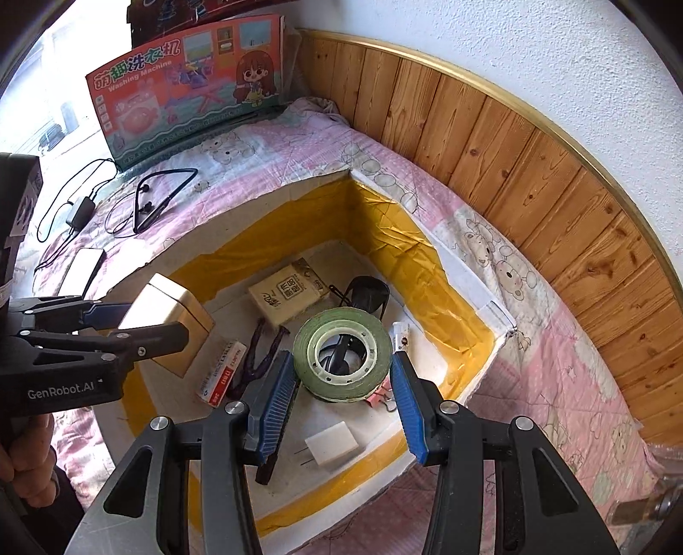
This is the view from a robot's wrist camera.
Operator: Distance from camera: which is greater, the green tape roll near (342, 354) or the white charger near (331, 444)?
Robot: The white charger
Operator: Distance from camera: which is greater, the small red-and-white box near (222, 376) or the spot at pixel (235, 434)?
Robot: The small red-and-white box near (222, 376)
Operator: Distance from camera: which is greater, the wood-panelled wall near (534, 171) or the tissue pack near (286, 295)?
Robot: The wood-panelled wall
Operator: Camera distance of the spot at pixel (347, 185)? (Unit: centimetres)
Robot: 24.9 centimetres
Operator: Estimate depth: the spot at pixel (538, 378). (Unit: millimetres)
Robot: 272 millimetres
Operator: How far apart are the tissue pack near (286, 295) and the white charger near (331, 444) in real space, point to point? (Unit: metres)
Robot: 0.147 metres
